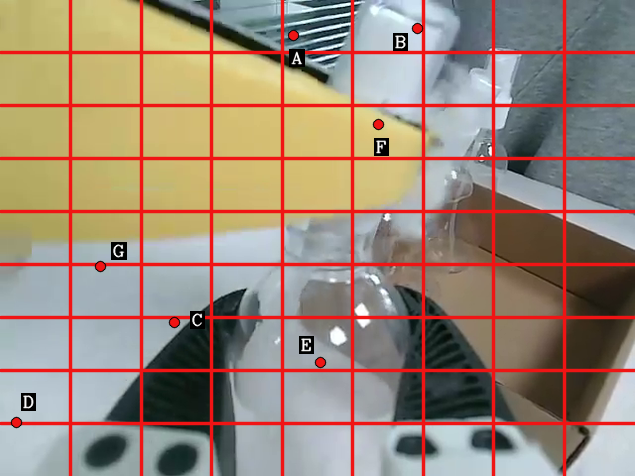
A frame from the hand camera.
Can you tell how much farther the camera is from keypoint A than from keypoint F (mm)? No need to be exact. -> 907
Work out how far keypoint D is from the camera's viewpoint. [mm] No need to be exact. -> 211
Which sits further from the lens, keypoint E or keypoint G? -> keypoint G
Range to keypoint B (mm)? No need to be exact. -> 80
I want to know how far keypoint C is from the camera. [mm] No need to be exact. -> 271
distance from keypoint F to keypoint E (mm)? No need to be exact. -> 55
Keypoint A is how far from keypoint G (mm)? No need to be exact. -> 824
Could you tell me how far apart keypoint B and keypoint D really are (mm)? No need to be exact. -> 244
